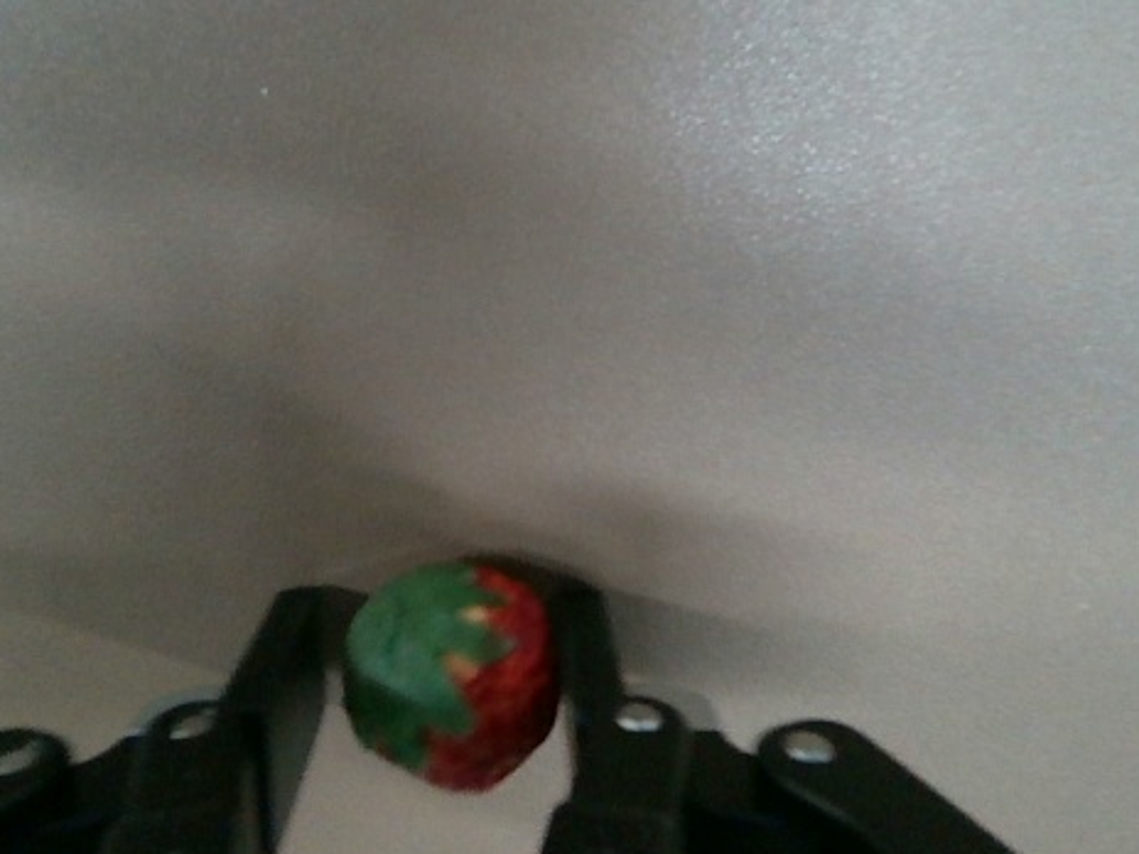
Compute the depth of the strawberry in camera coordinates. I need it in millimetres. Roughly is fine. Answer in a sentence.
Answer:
The strawberry sits 121 millimetres from the camera.
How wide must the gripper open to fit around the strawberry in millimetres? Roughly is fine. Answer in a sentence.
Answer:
The strawberry is approximately 28 millimetres in width.
